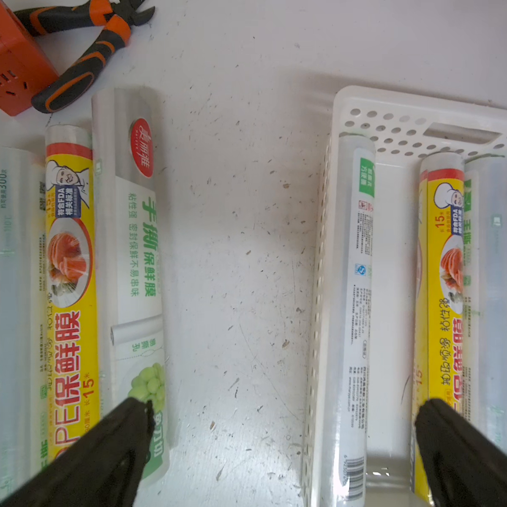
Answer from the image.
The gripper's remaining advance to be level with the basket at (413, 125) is 21.3 cm.
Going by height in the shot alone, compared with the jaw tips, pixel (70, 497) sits lower.
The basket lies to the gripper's right.
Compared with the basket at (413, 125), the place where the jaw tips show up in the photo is lower.
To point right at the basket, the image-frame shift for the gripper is up.
